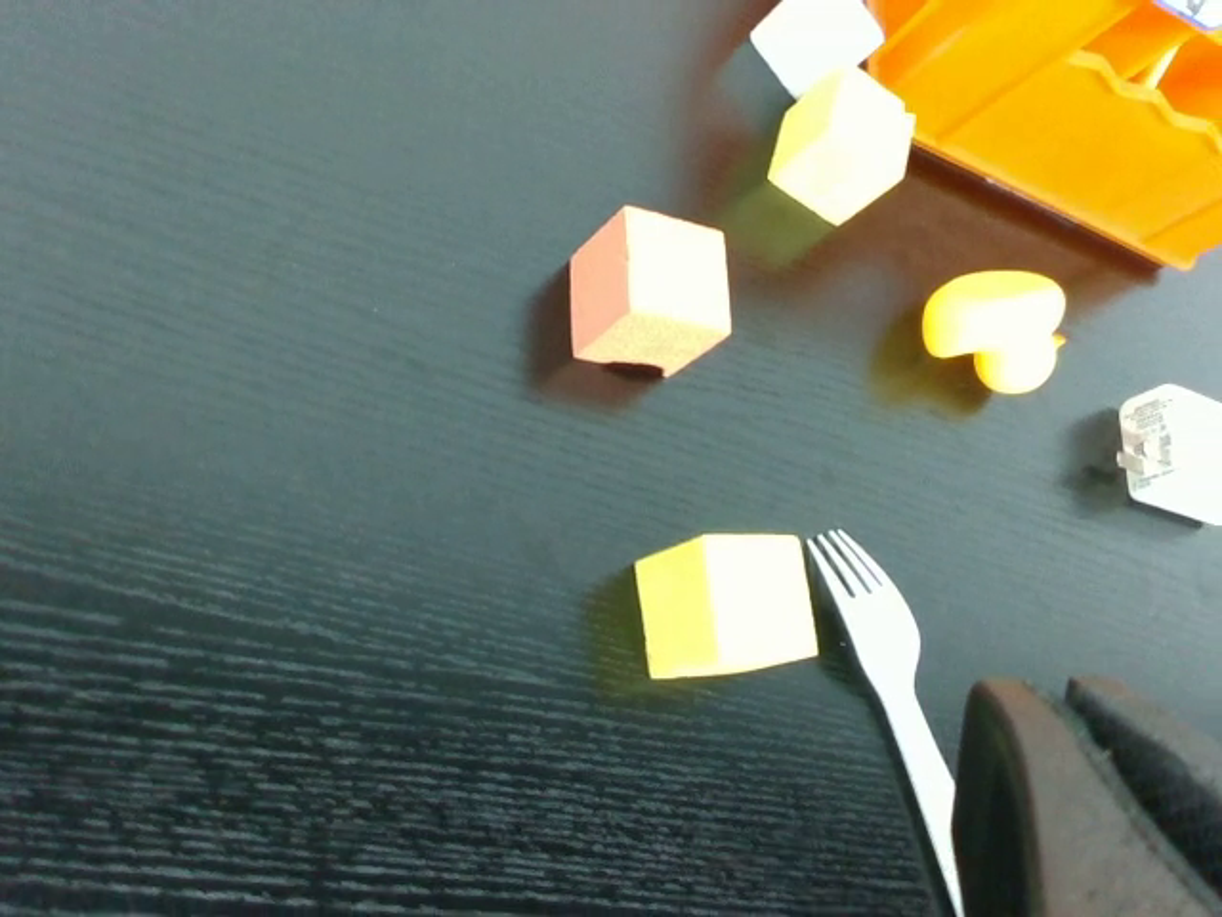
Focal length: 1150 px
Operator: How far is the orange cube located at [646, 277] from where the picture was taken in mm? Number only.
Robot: 341
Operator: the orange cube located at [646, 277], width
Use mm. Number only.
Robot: 50
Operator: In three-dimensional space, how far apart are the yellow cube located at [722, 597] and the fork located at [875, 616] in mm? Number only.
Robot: 80
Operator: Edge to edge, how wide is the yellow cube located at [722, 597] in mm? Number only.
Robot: 49
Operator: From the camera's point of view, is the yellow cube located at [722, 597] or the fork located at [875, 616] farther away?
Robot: fork
